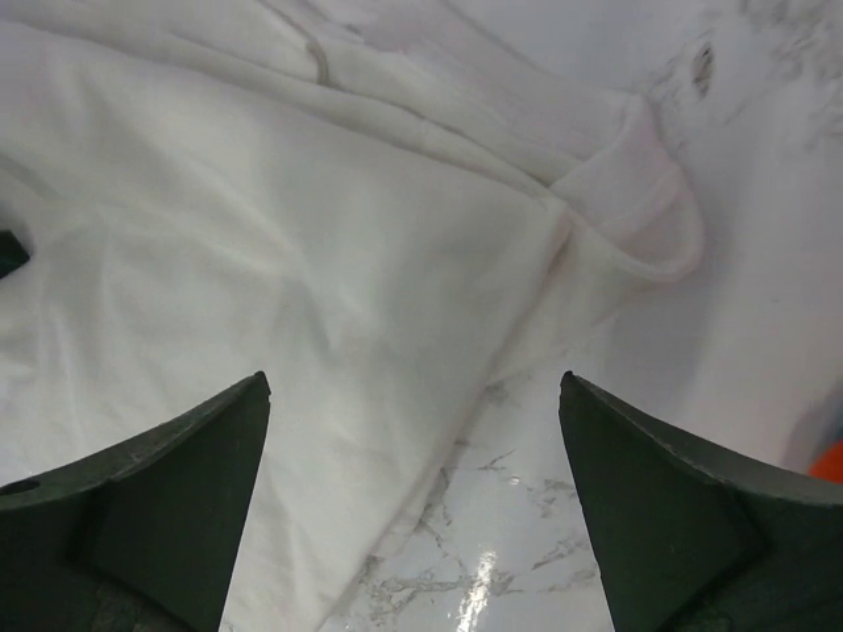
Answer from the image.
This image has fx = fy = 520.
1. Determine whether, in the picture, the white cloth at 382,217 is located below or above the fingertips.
above
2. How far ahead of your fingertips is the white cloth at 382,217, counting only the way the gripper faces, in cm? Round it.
4 centimeters
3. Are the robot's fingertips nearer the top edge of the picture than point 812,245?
no
